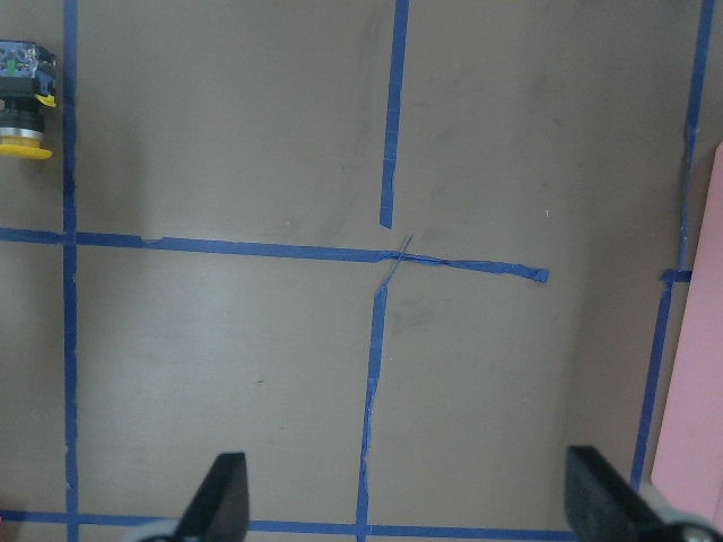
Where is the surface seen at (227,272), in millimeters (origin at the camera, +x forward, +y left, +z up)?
(412, 106, 0)

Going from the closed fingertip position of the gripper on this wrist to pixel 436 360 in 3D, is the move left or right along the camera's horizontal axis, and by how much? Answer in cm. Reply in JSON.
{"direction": "right", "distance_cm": 4.8}

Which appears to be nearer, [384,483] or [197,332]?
[197,332]

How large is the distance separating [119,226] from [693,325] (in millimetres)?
460

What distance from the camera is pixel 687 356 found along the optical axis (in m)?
0.422

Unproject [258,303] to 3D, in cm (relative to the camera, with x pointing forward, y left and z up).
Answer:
(41.7, 8.3, -2.4)

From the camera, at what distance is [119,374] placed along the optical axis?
0.421m

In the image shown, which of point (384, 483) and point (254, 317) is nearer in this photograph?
point (254, 317)

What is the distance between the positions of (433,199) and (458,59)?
106 mm

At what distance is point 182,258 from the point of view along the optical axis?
16.10 inches

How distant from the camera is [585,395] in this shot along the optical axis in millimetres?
442

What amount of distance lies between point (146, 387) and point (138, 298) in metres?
0.074

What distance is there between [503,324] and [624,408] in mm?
131

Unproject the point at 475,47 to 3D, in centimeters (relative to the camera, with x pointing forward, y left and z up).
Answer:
(39.4, -8.4, 16.9)

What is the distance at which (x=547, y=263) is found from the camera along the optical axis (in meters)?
0.423

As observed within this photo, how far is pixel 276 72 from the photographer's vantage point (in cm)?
39.1

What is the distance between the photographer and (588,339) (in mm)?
435

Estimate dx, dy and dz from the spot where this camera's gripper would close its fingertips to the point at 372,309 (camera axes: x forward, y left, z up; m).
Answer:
(0.262, 0.005, 0.028)

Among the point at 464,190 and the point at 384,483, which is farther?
the point at 384,483

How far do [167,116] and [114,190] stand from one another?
0.069 metres

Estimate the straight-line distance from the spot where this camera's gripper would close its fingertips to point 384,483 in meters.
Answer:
0.311

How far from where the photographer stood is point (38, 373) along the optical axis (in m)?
0.418

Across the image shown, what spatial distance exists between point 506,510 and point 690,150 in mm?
335

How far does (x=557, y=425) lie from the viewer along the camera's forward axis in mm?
445

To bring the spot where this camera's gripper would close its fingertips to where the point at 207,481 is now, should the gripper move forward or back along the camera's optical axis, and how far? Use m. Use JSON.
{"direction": "back", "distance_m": 0.033}
